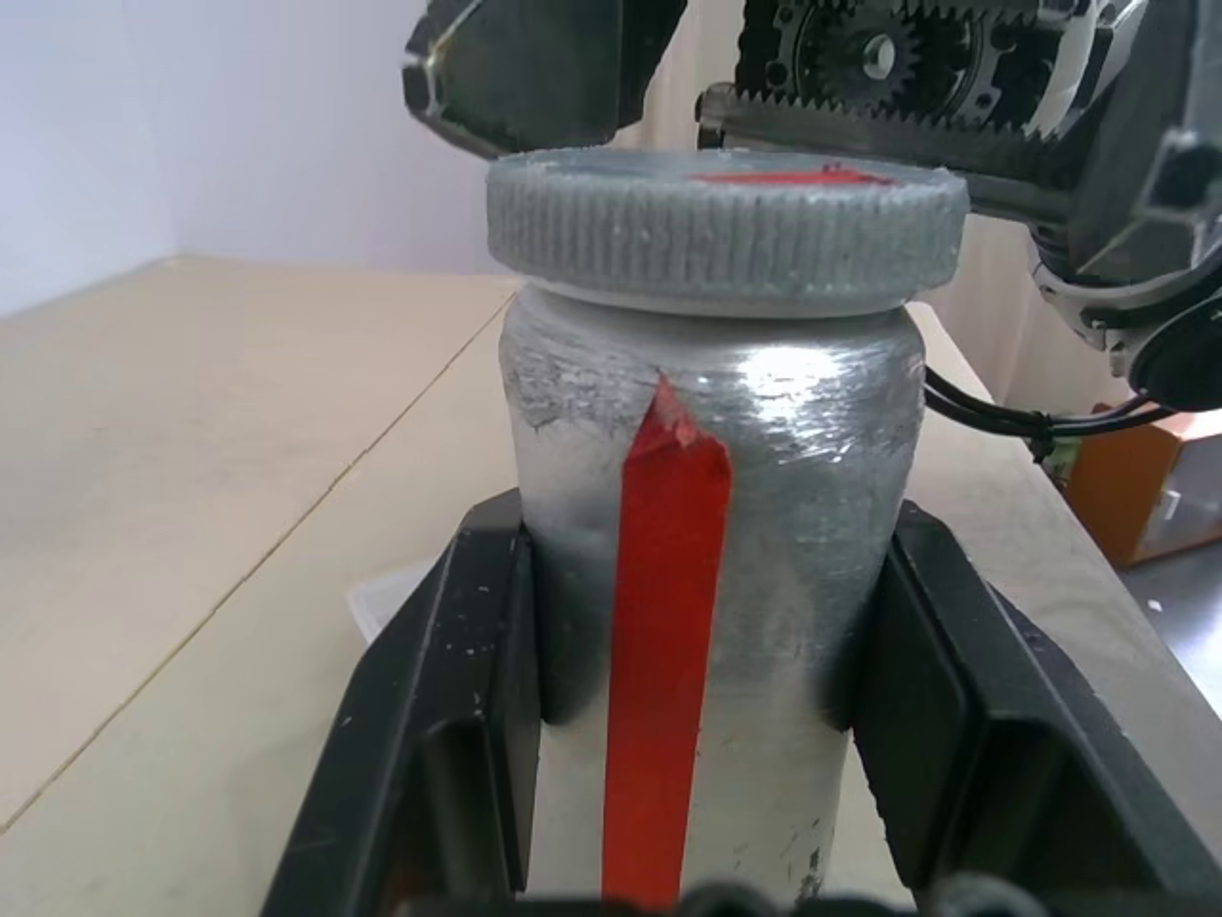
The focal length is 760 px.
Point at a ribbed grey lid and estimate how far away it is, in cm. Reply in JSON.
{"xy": [774, 230], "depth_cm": 5.7}
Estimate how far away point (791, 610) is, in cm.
6.9
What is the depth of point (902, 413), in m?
0.066
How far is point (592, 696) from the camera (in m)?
0.077
